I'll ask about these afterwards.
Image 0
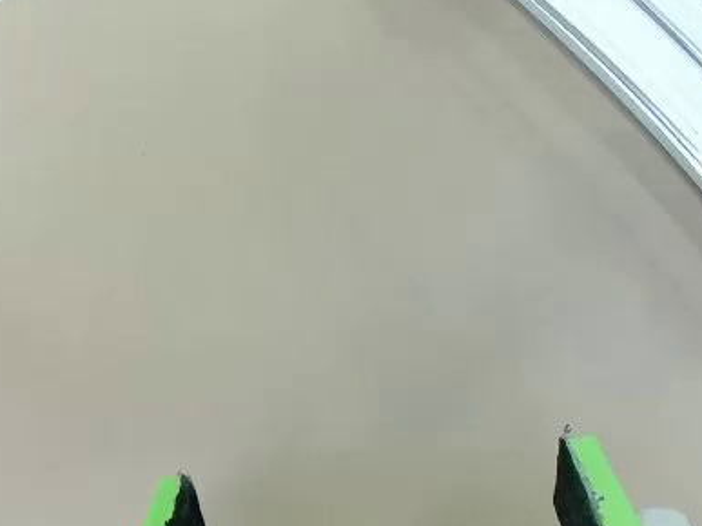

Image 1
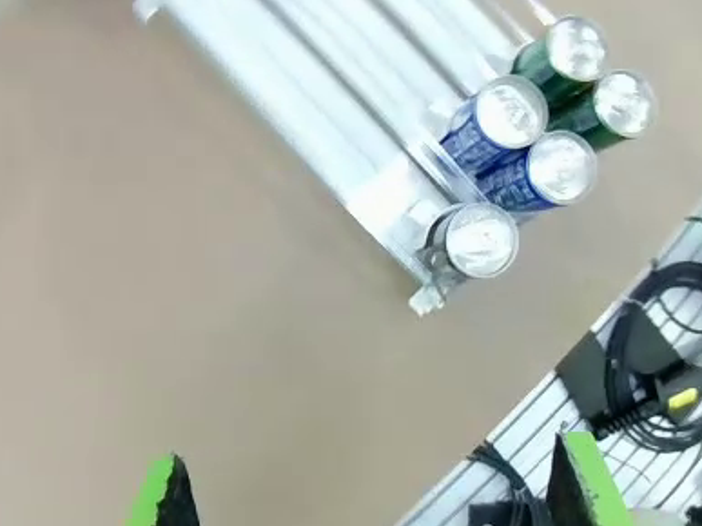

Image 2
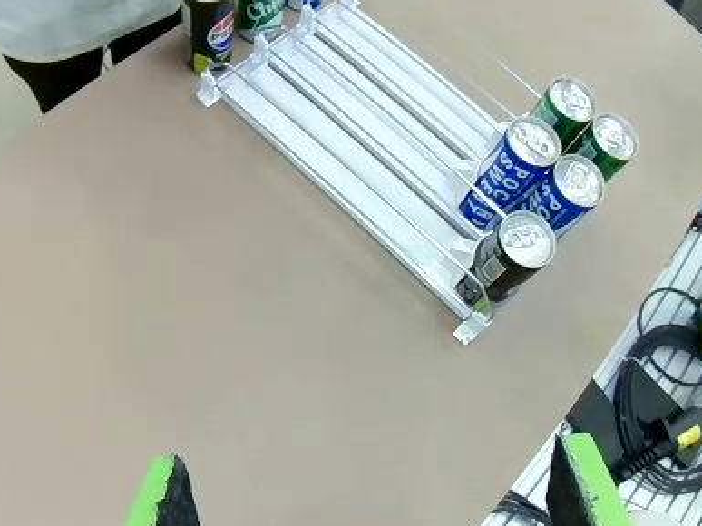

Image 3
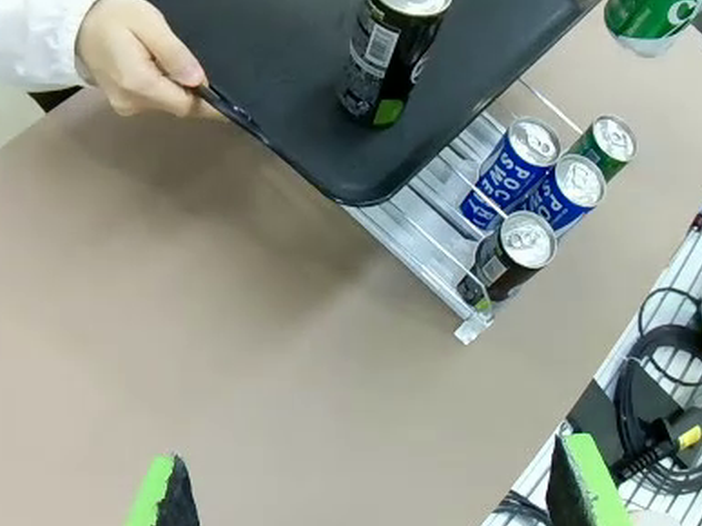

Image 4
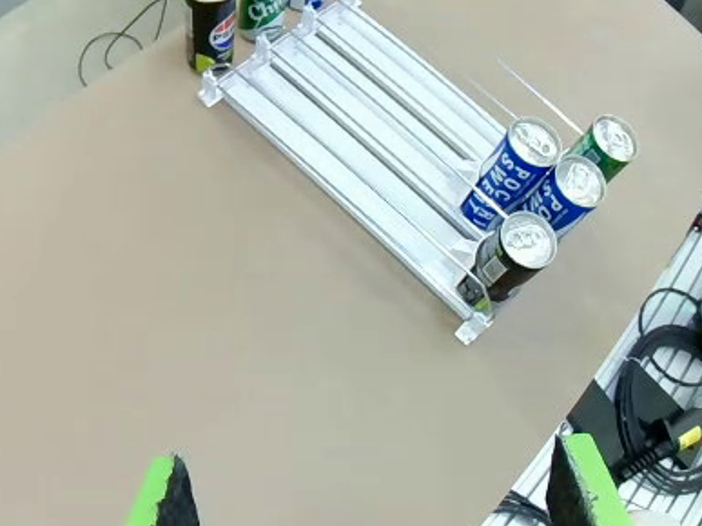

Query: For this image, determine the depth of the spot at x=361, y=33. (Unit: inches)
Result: 29.4 inches
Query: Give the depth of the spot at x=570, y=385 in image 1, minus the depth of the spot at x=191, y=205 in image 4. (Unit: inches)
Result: 4.0 inches
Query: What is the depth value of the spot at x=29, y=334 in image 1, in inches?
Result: 21.0 inches
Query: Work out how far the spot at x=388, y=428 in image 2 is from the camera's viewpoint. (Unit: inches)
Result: 22.9 inches
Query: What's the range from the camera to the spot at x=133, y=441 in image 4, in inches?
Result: 20.9 inches
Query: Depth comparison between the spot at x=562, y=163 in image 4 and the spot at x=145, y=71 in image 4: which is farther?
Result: The spot at x=145, y=71 in image 4
